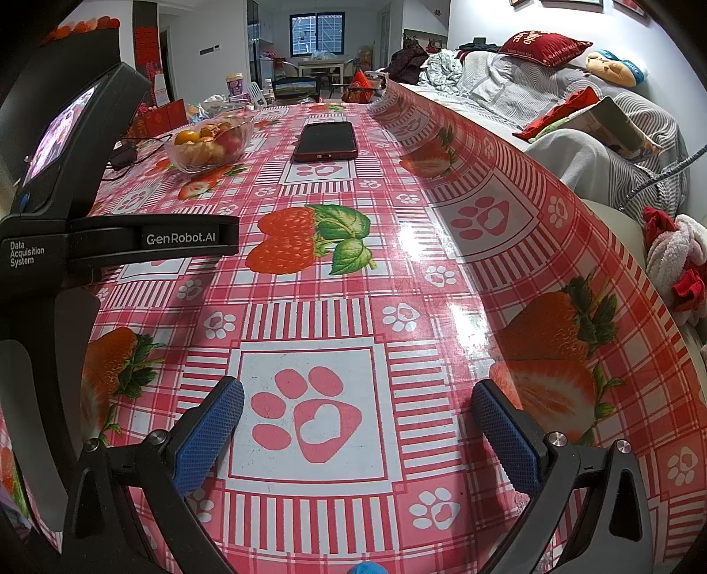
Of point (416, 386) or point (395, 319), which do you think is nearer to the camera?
point (416, 386)

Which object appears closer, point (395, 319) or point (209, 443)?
point (209, 443)

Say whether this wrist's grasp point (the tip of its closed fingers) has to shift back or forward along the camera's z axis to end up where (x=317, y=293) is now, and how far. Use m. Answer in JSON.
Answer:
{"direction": "forward", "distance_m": 0.020}

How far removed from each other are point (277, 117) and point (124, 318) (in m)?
0.511

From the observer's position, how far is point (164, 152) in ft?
1.236

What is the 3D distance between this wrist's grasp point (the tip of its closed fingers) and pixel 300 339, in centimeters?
3.4

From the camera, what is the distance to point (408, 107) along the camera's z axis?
365mm

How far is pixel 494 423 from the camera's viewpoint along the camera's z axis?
84 mm

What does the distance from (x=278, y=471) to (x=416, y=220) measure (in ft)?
0.601

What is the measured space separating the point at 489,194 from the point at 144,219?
0.709 ft

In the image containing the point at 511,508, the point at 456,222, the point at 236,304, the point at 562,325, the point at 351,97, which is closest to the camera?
the point at 511,508

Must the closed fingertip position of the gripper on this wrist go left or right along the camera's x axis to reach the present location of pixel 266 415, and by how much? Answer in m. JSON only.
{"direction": "left", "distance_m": 0.040}

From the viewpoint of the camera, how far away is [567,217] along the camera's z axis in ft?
0.368

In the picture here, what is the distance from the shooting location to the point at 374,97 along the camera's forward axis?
1.957 m

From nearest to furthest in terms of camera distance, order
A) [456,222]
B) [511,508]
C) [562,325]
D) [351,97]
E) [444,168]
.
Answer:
[511,508]
[562,325]
[456,222]
[444,168]
[351,97]

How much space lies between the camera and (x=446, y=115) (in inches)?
9.24

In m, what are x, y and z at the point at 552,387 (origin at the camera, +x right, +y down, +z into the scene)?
(0.093, 0.041, 0.101)

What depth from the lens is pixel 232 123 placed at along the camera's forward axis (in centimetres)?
30.0

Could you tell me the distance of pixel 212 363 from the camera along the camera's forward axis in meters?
0.120

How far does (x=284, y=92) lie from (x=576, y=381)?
108.8cm

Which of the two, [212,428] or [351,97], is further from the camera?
[351,97]

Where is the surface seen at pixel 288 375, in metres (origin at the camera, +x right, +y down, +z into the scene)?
(-0.031, 0.034, 0.118)

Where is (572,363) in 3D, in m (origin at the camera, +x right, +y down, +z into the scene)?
(0.105, 0.030, 0.099)

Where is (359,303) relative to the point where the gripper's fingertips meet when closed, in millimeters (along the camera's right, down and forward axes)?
(1, -36, 16)

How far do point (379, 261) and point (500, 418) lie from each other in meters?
0.114

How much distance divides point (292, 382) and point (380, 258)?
92 millimetres

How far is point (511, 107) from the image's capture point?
45.05 inches
